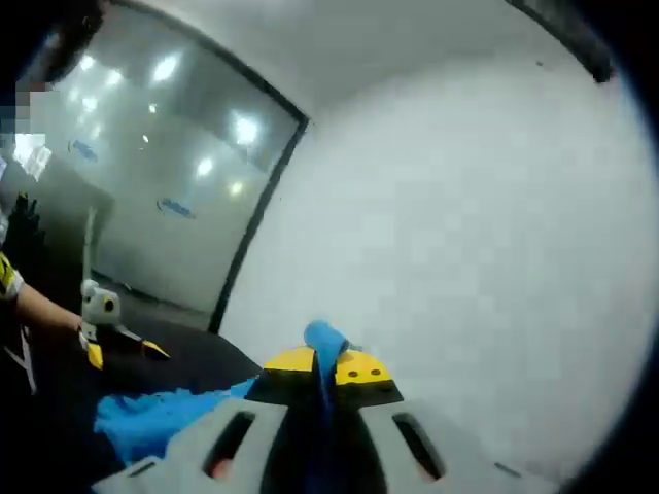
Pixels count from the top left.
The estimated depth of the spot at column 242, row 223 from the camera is 1160 millimetres.
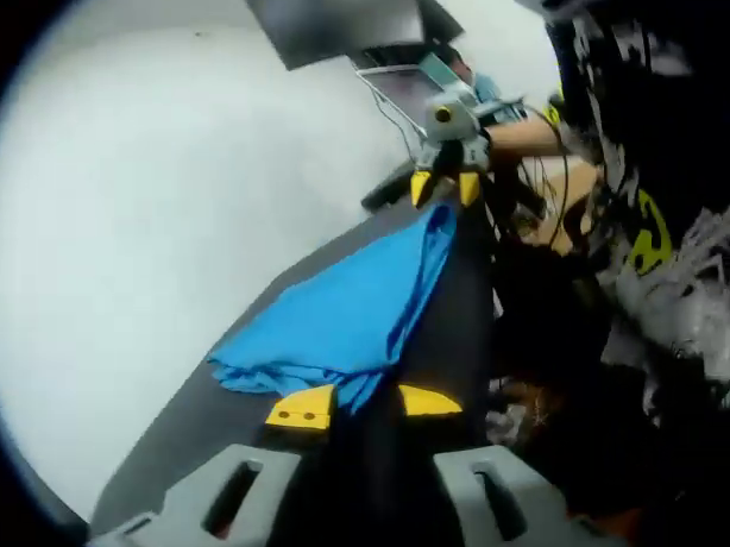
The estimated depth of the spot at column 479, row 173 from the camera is 281 millimetres.
